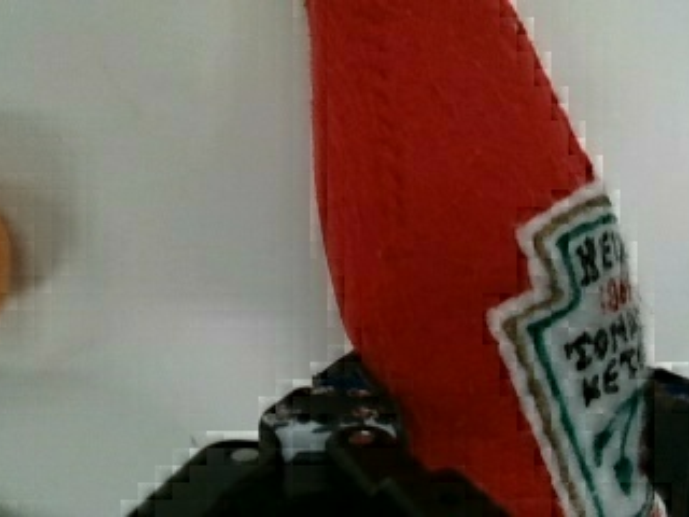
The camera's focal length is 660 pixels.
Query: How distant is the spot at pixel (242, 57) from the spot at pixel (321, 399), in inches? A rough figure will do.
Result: I get 4 inches.
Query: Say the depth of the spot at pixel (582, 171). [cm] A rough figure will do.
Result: Somewhere near 14 centimetres.
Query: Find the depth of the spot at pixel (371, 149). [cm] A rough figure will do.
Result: Roughly 14 centimetres.
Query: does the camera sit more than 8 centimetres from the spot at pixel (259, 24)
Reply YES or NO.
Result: YES
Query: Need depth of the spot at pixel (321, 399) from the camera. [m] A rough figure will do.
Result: The depth is 0.13 metres.
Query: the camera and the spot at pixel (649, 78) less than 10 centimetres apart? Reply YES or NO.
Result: NO
